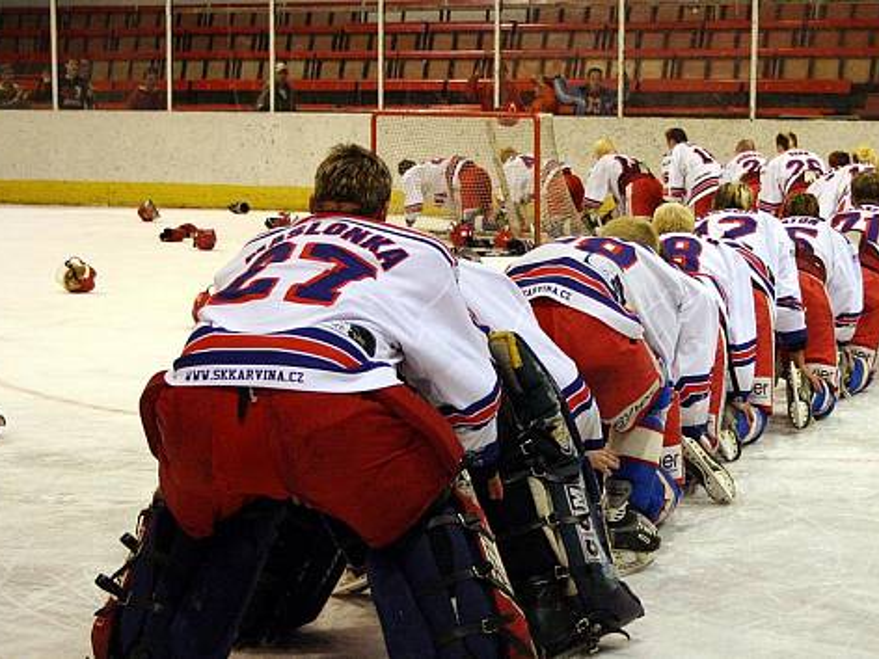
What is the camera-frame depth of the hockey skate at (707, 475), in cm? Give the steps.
Edge pixels: (685, 437), (732, 502)
Actual size across the view ≈ 21.8 cm
Apparent size = √((732 - 685)² + (502 - 437)²) = 80 px
Focal length ≈ 1730 px
Distance = focal length × actual size / apparent size = 1730 × 21.8 / 80 = 471.4 cm
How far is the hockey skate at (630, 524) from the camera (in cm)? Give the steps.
Edge pixels: (611, 477), (630, 574)
Actual size across the view ≈ 23.0 cm
Apparent size = √((630 - 611)² + (574 - 477)²) = 99 px
Distance = focal length × actual size / apparent size = 1730 × 23.0 / 99 = 401.9 cm
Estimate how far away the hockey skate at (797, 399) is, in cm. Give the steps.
Edge pixels: (793, 361), (797, 429)
Actual size across the view ≈ 23.4 cm
Apparent size = √((797 - 793)² + (429 - 361)²) = 68 px
Distance = focal length × actual size / apparent size = 1730 × 23.4 / 68 = 595.3 cm
